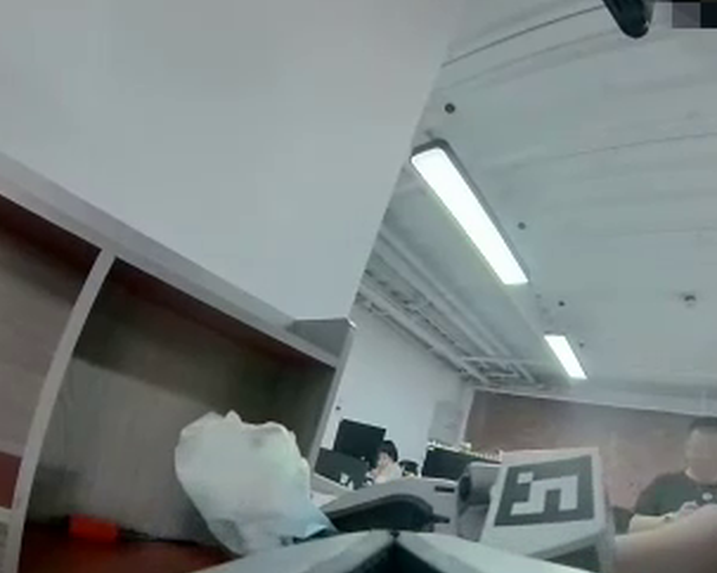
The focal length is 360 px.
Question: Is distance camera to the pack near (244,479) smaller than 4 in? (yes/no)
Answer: No.

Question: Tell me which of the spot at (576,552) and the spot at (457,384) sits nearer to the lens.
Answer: spot at (576,552)

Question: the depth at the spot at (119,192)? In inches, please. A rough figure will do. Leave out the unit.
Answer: 14

